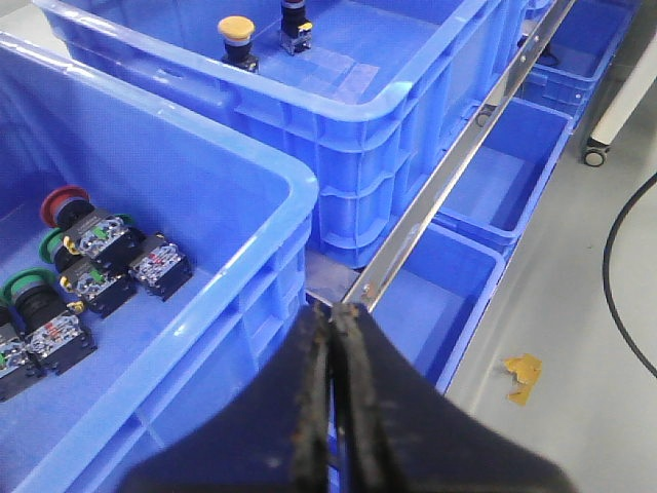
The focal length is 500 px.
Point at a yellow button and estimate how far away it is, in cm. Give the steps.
Position in the image: (236, 28)
Edge pixels: (218, 28), (254, 28)
Apparent span = 254 − 218 = 36 px
Real span ≈ 3.7 cm
Depth = focal length × real span ÷ apparent span = 500 × 3.7 ÷ 36 = 51.4 cm
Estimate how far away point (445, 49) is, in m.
0.35
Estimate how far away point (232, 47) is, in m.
0.55
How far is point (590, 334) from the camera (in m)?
1.21
